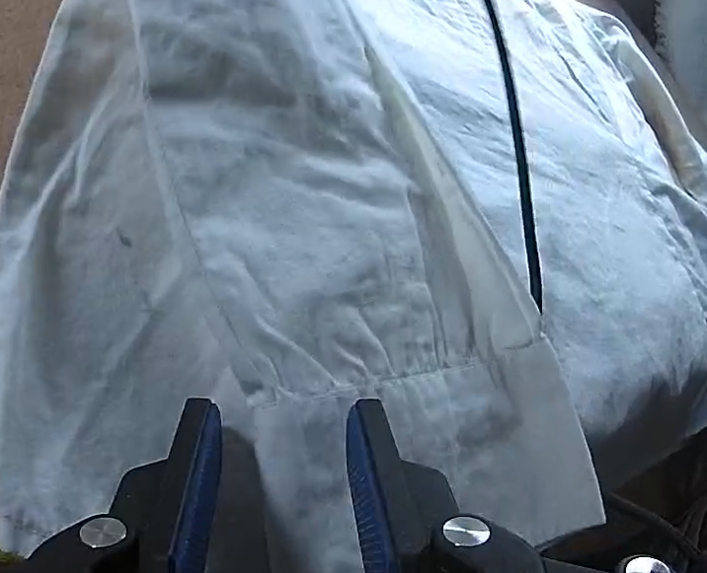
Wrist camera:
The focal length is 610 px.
Q1. Can the camera see the sleeve cuff right now?
A1. Yes

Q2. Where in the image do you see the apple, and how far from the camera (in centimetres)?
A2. I can't tell, because I don't see any apple.

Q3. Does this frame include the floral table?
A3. No

Q4. Tell me the distance from the viewpoint to the point at (513, 135). Use a full sentence.
A4. From where the picture was taken, the point at (513, 135) is about 26.2 centimeters away.

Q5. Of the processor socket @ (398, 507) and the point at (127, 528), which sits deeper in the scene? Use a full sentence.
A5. No processor socket in view, so I can't say.

Q6. Any white shirt in view?
A6. Yes

